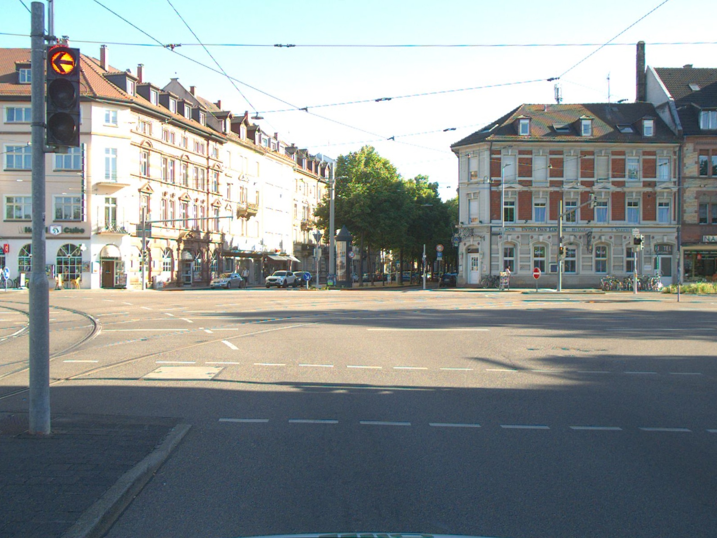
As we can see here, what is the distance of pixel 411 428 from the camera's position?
6.90 meters

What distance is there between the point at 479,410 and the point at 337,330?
342 inches

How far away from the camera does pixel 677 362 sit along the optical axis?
11973 millimetres

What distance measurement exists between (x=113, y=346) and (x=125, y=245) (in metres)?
47.9

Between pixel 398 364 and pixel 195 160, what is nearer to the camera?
pixel 398 364

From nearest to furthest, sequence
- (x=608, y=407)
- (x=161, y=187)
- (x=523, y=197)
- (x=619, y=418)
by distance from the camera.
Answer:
(x=619, y=418)
(x=608, y=407)
(x=523, y=197)
(x=161, y=187)

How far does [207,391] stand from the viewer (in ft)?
27.1

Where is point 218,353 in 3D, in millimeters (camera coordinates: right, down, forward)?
(-2264, 1304, 11629)

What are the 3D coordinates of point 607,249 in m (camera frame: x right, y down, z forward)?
(20.05, -1.53, 58.93)

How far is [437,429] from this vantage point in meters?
6.88

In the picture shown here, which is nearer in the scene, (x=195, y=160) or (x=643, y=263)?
(x=643, y=263)

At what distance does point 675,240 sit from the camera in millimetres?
58831

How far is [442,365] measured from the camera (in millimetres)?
11121

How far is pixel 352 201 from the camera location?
68.1 m

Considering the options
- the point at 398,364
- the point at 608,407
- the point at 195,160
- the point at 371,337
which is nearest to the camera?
the point at 608,407

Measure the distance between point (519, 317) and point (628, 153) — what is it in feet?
140

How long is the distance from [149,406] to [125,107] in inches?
2165

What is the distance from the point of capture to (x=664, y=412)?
7936 mm

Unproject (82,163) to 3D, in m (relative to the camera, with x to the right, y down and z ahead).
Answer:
(-21.60, -7.85, 56.07)

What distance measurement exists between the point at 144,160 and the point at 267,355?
5314 cm

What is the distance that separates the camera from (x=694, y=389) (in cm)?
952

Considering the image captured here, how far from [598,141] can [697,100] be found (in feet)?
33.4
